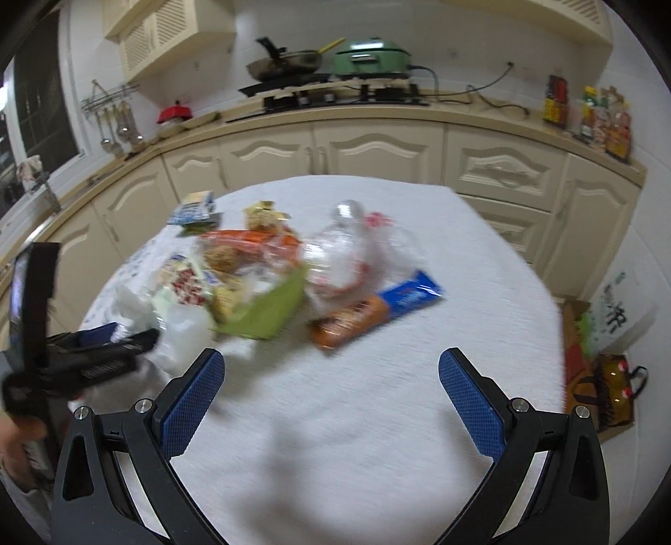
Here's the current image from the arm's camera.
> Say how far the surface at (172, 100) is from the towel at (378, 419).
Approximately 81.8 in
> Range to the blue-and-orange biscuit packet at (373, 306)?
Approximately 7.5 in
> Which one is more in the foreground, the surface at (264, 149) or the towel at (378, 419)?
The towel at (378, 419)
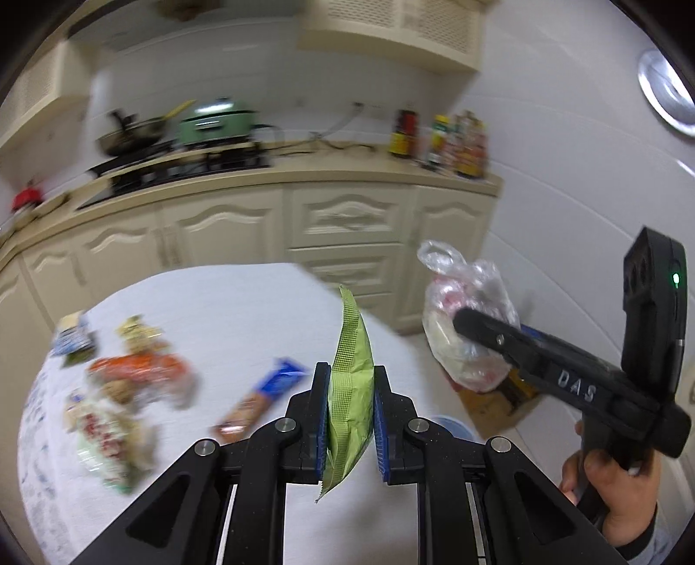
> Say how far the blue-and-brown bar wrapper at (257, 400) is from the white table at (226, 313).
Approximately 6.5 in
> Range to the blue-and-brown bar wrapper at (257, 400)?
Approximately 10.6 in
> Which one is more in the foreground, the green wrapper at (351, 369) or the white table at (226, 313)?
The green wrapper
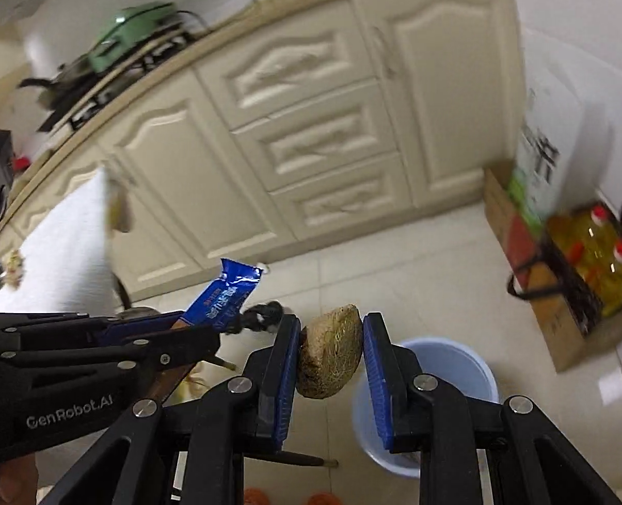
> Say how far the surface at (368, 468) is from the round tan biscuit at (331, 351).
Approximately 27.6 in
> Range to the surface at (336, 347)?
Approximately 4.2 in
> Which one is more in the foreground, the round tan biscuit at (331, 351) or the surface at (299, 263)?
The round tan biscuit at (331, 351)
